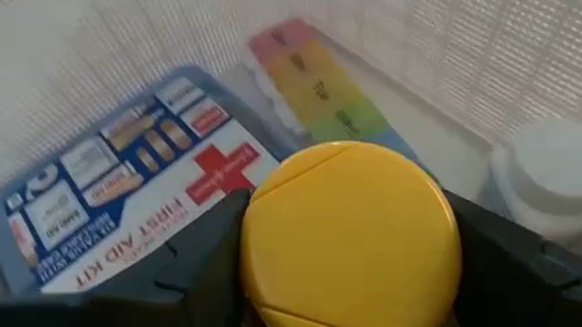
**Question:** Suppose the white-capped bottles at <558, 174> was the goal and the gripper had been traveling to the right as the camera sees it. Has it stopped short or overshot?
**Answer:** Stopped short.

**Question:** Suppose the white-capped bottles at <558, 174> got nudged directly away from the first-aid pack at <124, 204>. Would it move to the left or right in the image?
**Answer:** Right.

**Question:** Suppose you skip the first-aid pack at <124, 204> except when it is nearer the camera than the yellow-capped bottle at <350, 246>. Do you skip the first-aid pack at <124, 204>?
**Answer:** Yes.

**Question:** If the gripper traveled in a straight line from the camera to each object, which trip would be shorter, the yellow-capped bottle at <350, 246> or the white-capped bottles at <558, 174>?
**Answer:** The yellow-capped bottle.

